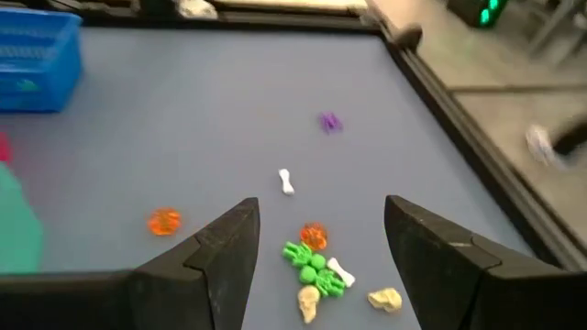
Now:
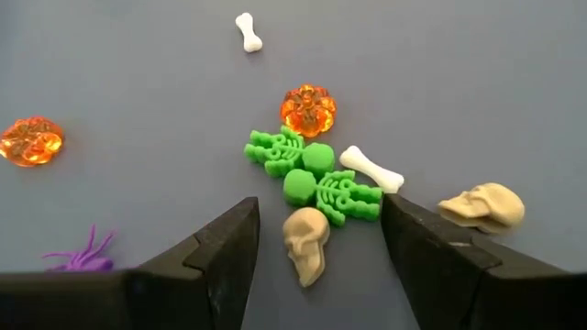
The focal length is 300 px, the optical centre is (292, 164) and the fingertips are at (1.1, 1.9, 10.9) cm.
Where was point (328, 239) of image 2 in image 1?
[318, 303]
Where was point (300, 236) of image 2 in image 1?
[308, 299]
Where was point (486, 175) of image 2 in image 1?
[390, 283]
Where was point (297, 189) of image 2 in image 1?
[307, 276]
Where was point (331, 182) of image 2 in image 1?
[323, 275]
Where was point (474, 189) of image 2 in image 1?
[384, 289]
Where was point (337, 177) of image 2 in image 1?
[325, 273]
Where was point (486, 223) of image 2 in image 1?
[386, 305]
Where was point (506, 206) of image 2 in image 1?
[395, 300]
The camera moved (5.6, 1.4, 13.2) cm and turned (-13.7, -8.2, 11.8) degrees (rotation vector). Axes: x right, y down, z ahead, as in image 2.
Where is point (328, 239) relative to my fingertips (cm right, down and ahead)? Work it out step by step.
Same point in image 1: (318, 303)
Lens distortion: small
Corrected for the turn = (318, 303) rotated by (13.7, 8.2, -11.8) degrees = (378, 214)
Disparity in x = 378 - 328 = 50 px
Pixels from centre = 378 - 292 = 86 px
Depth = (focal length * move right - pixels from centre * move ahead) / disparity = (300 * 5.6 - 86 * 13.2) / 50 = (1680 - 1135.2) / 50 = 544.8 / 50 = 10.9 cm
Right of the camera = (x - centre x) * depth / focal length = (328 - 292) * 10.9 / 300 = 1.3 cm
Down from the camera = (y - centre y) * depth / focal length = (239 - 164) * 10.9 / 300 = 2.7 cm
Offset = (right, down, depth) - fingertips = (1.3, 2.7, 10.9) - (1.1, 1.9, 10.9) = (0.2, 0.8, 0.0) cm
Is that point where the fingertips would close? yes
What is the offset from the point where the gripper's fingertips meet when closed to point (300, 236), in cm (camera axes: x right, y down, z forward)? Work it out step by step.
Same point in image 1: (308, 299)
Lens distortion: small
Corrected for the turn = (308, 299) rotated by (13.7, 8.2, -11.8) degrees = (368, 212)
Disparity in x = 368 - 300 = 68 px
Pixels from centre = 368 - 292 = 76 px
Depth = (focal length * move right - pixels from centre * move ahead) / disparity = (300 * 5.6 - 76 * 13.2) / 68 = (1680 - 1003.2) / 68 = 676.8 / 68 = 10.0 cm
Right of the camera = (x - centre x) * depth / focal length = (300 - 292) * 10.0 / 300 = 0.3 cm
Down from the camera = (y - centre y) * depth / focal length = (236 - 164) * 10.0 / 300 = 2.4 cm
Offset = (right, down, depth) - fingertips = (0.3, 2.4, 10.0) - (1.1, 1.9, 10.9) = (-0.8, 0.5, -0.9) cm
Is that point where the fingertips would close? yes
